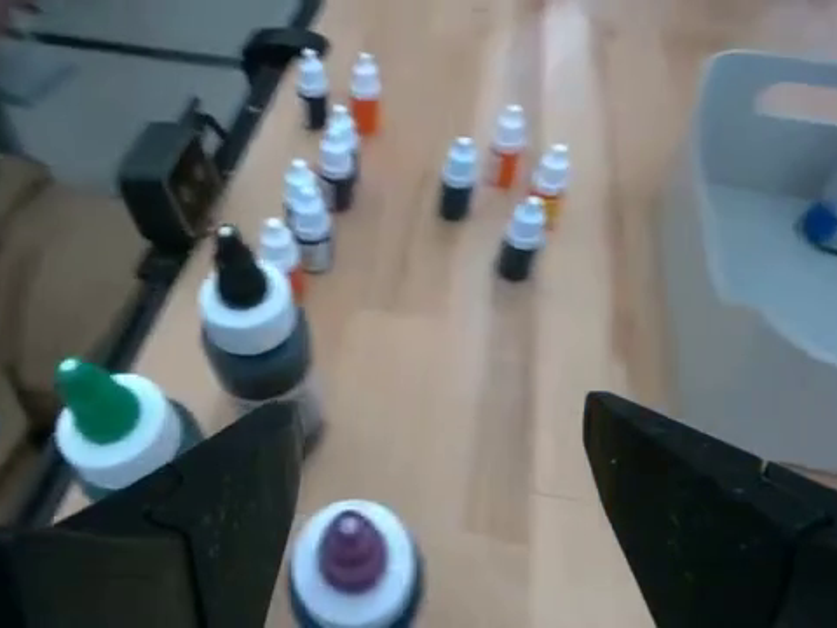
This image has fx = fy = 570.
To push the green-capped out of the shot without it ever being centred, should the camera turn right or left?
Right
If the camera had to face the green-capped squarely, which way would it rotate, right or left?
Left
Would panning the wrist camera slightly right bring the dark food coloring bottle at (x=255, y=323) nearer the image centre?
No
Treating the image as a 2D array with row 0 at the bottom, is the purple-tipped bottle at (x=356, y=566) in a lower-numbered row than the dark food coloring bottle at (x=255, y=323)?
Yes
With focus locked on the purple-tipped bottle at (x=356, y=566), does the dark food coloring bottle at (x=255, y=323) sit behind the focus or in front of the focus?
Behind the focus
